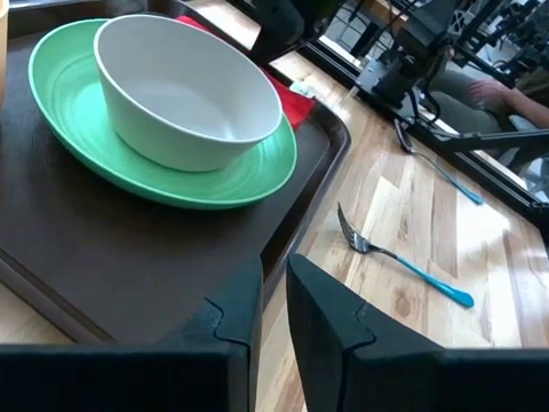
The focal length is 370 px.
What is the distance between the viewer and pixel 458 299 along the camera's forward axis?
1.416ft

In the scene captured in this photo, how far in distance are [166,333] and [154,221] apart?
0.300 feet

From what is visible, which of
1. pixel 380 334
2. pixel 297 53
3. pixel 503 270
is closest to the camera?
pixel 380 334

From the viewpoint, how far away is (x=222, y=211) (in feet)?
1.08

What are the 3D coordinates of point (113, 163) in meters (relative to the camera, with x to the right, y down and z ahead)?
(-0.132, -0.035, 0.294)

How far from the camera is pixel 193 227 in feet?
0.99

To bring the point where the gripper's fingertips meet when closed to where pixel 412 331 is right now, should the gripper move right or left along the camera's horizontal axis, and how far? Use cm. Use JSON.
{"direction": "right", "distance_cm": 2.2}

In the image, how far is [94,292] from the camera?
228mm

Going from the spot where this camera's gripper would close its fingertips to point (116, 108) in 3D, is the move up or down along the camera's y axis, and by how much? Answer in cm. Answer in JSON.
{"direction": "up", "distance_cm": 9.6}

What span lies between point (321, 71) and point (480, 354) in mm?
707

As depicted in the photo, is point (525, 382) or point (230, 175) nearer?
point (525, 382)

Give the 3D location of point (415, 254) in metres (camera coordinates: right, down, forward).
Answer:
(0.165, 0.058, 0.451)

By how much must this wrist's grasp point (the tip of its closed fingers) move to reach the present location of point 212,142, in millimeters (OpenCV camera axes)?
(-49, -68, 169)

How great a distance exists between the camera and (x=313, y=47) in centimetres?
69.8

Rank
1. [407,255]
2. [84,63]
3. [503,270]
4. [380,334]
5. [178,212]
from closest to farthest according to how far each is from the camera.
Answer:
[380,334]
[178,212]
[84,63]
[407,255]
[503,270]

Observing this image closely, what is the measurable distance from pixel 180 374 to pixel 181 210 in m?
0.28

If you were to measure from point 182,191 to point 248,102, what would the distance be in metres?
0.12

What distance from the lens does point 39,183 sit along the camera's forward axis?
0.839 feet

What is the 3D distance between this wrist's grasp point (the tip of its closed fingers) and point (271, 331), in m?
0.19

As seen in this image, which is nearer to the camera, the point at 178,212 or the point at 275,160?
the point at 178,212

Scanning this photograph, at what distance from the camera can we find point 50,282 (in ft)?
0.72

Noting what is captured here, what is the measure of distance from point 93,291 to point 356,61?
662 mm

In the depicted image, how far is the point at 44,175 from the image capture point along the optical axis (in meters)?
0.26

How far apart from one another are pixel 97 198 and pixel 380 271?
28.4 centimetres

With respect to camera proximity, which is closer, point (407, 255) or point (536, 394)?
point (536, 394)

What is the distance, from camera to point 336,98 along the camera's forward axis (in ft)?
2.10

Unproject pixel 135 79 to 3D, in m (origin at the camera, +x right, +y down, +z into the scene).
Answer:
(-0.135, -0.123, 0.349)
